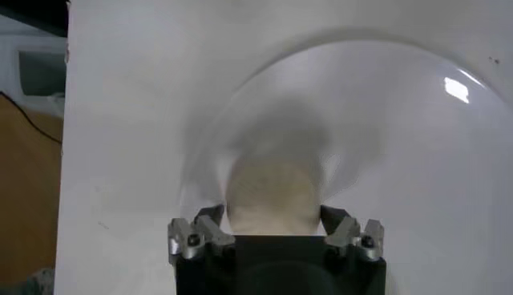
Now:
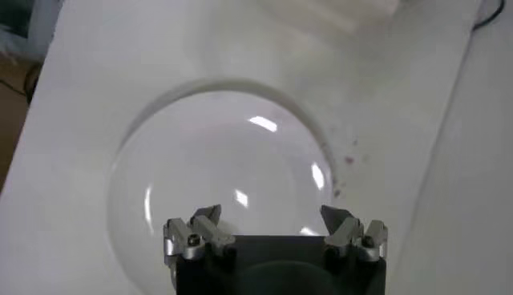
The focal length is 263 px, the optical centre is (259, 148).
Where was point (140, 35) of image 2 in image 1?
[173, 17]
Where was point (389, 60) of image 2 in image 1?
out of view
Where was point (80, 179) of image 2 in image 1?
[142, 235]
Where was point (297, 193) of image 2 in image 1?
[462, 189]
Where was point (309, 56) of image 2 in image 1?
out of view
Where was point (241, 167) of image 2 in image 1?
[361, 168]
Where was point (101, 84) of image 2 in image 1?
[139, 99]
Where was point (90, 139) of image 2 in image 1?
[143, 176]
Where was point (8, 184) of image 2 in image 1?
[61, 259]
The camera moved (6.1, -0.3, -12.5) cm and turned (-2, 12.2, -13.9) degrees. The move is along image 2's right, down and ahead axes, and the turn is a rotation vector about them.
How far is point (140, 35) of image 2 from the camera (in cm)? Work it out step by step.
In image 1: (173, 17)
Lens distortion: small
With the camera's turn undone = (173, 17) rotated by (2, -12.2, 13.9) degrees = (144, -33)
Disparity in y = -33 − 35 = -68 px
Pixels from centre = -33 − 148 = -181 px
Depth = (focal length × move down − pixels from centre × move ahead) / disparity = (263 × (-0.3) − (-181) × (-12.5)) / (-68) = (-78.9 − 2262.5) / (-68) = -2341.4 / (-68) = 34.4 cm
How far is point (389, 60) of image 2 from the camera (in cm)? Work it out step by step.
In image 1: out of view, so can't triangulate
Depth ≈ 41.5 cm
